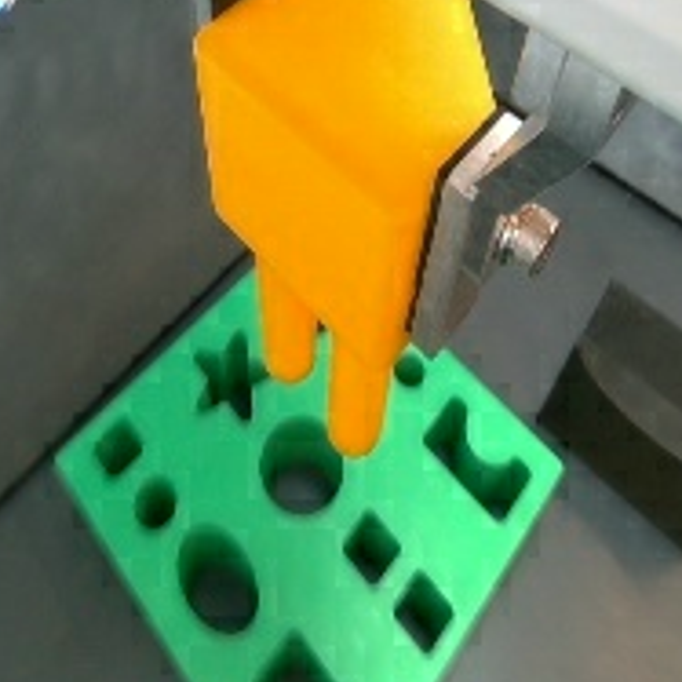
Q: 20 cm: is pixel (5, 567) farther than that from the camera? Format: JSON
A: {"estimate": true}
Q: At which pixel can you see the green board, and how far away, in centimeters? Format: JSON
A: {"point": [133, 443], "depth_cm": 38.7}
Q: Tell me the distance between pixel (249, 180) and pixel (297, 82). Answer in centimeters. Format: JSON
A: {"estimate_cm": 2.4}
